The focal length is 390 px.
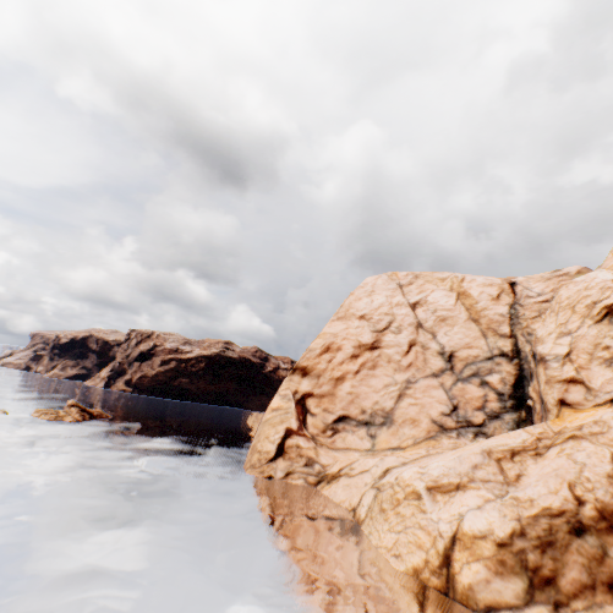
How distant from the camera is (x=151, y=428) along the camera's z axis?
54736 millimetres

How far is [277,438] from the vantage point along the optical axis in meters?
41.2

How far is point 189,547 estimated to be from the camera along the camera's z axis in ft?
72.7

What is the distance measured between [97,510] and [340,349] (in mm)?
33345

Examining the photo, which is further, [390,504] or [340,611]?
[390,504]

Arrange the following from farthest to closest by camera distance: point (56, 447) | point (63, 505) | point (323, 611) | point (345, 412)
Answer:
1. point (345, 412)
2. point (56, 447)
3. point (63, 505)
4. point (323, 611)

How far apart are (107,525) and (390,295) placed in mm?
43484

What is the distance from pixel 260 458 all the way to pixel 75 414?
28640 millimetres

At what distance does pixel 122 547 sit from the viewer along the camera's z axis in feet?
69.4

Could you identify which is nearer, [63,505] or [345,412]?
[63,505]

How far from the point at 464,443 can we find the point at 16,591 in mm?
36750

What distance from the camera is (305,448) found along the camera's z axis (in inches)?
1601

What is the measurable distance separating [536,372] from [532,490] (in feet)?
59.6

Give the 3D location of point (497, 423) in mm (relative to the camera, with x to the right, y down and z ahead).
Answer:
(20203, 12343, 41589)

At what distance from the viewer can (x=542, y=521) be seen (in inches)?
807

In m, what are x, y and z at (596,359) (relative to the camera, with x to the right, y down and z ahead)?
(23.60, 4.26, 31.38)

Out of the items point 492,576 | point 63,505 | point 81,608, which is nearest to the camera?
point 81,608

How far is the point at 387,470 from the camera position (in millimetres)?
32755

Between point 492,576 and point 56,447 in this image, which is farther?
point 56,447

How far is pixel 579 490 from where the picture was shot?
21.0 meters

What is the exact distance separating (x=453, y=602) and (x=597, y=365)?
71.6 ft

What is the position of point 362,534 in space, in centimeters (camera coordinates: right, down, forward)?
(388, 1538, 2761)

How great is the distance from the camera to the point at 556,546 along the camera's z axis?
19577mm
